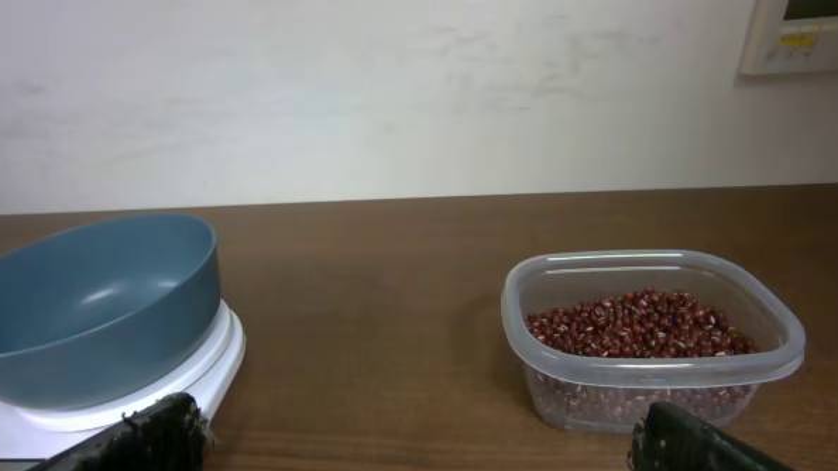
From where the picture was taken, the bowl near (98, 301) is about 36.4 cm away.
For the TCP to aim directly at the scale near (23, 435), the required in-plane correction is 25.1 cm to the left and 15.0 cm down.
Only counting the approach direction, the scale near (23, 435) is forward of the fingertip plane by 13.7 cm.
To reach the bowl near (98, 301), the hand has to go left.
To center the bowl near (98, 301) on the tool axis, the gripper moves 26.4 cm to the left and 11.5 cm down.
